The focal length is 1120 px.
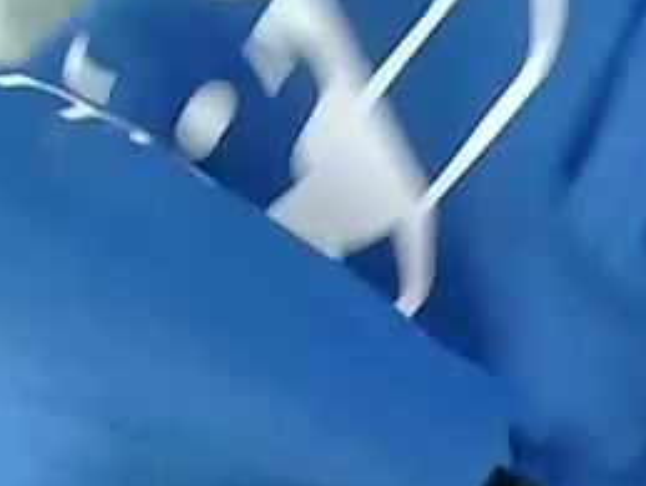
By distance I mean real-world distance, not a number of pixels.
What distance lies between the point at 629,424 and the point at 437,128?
0.214 feet

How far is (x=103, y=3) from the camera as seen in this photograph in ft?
0.688

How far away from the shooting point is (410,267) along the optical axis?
210 millimetres

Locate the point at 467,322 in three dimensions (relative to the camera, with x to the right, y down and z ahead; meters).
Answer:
(0.027, 0.015, 0.208)

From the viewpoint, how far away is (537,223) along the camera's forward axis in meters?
0.204

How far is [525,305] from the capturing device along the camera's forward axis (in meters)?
0.205

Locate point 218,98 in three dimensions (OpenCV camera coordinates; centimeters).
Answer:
(-1.8, -2.6, 20.8)

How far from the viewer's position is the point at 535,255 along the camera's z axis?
0.672 ft

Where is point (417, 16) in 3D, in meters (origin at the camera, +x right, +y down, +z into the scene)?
(0.017, -0.040, 0.200)

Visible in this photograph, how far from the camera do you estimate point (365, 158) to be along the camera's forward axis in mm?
207

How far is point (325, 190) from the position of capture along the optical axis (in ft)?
0.687

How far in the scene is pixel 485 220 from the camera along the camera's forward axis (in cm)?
20.6

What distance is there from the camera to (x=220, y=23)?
20.5 cm

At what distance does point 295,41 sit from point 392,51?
0.056ft
